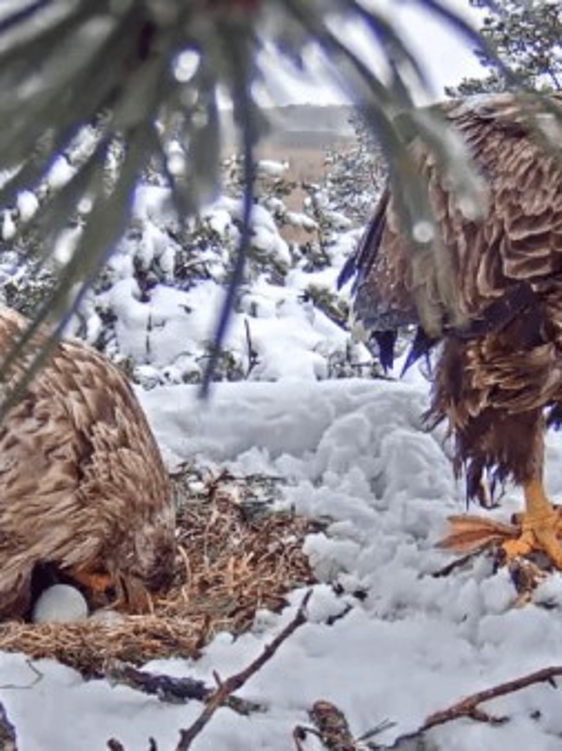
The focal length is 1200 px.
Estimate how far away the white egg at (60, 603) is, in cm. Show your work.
Opposite edges: (32, 609), (89, 609)
Actual span ≈ 16.1 cm
Span in pixels = 89 - 32 = 57 px
Depth = focal length * actual span / span in pixels = 1200 * 16.1 / 57 = 338.9 cm
